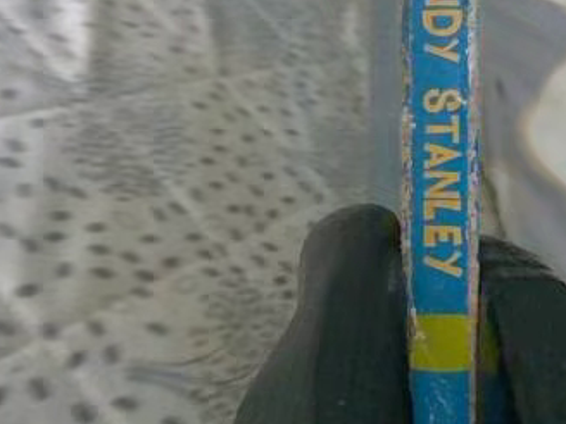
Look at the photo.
- the surface at [49, 311] distance from lens (m): 0.269
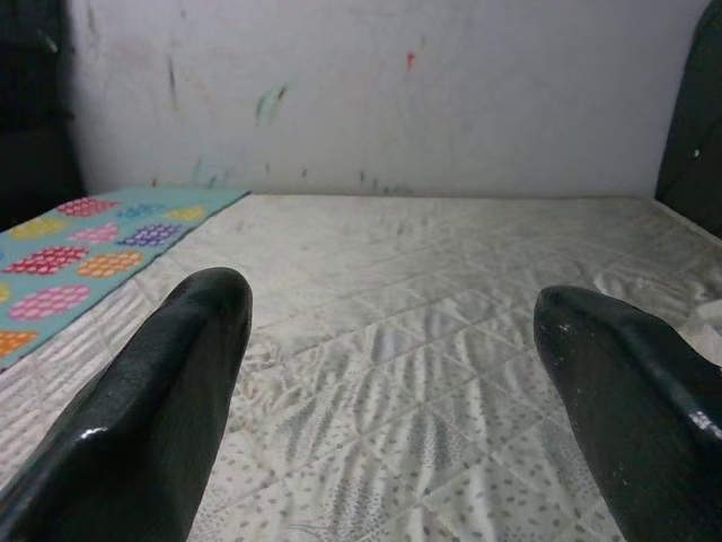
- the surface at [680, 101] distance from lens (m): 1.118
